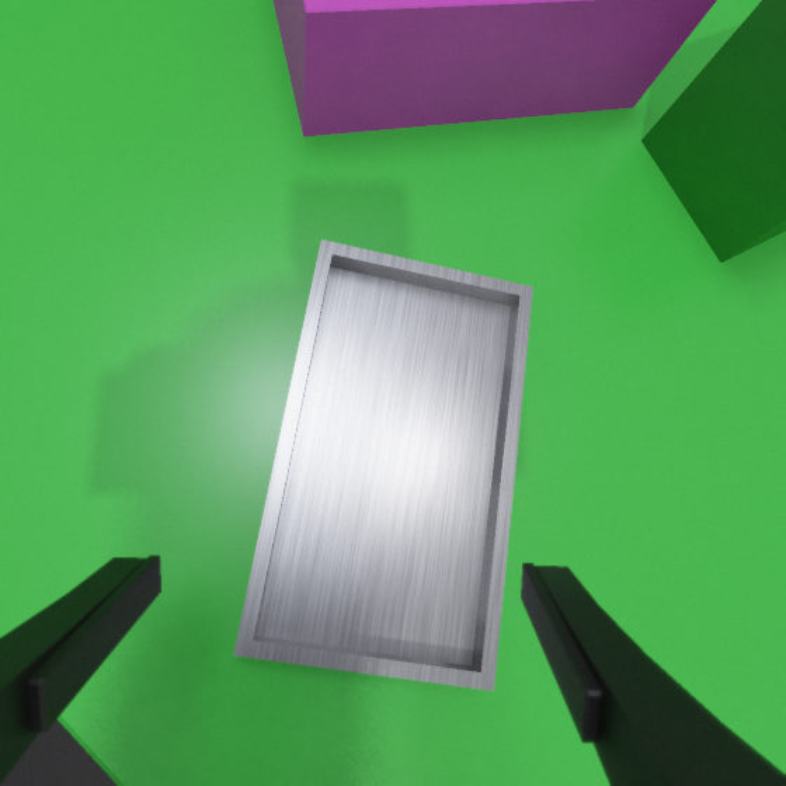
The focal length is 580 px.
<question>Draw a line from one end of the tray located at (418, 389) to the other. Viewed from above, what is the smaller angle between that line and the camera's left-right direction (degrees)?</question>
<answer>~81°</answer>
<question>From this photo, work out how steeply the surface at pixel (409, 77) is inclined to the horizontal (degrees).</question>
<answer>~90°</answer>
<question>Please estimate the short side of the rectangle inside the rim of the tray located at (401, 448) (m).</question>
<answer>~0.068 metres</answer>
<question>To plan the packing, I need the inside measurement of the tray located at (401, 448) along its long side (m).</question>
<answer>~0.124 metres</answer>
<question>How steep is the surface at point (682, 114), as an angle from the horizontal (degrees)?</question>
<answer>~90°</answer>
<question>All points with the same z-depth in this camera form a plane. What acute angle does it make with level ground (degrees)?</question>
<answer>~17°</answer>
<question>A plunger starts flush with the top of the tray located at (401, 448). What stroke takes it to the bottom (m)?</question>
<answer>~0.009 metres</answer>
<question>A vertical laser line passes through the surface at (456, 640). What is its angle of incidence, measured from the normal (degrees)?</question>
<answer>~0°</answer>
